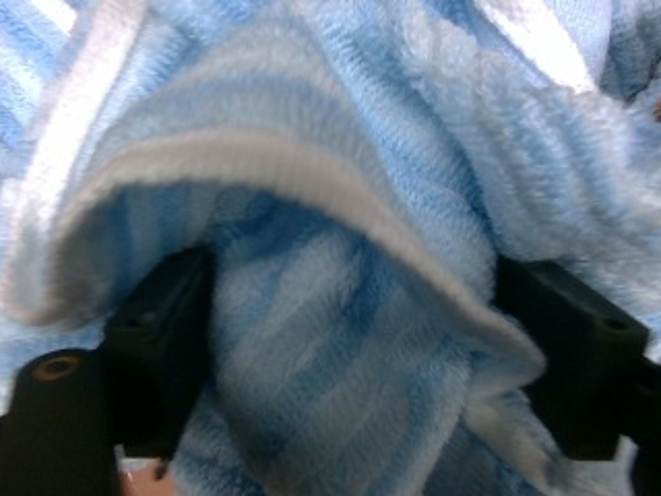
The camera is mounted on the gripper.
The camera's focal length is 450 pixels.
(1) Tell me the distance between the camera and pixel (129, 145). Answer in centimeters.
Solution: The distance from the camera to pixel (129, 145) comes out to 7.9 cm.
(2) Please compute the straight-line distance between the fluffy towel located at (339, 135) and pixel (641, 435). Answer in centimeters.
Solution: The real-world distance between the fluffy towel located at (339, 135) and pixel (641, 435) is approximately 6.7 cm.
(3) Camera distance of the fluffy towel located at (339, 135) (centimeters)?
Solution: The range from the camera to the fluffy towel located at (339, 135) is 7.8 cm.
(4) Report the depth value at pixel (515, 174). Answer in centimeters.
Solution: The z-distance from the camera to pixel (515, 174) is 8.3 cm.
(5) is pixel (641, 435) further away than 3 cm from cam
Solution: Yes.
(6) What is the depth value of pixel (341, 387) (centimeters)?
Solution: The scene depth at pixel (341, 387) is 8.6 cm.
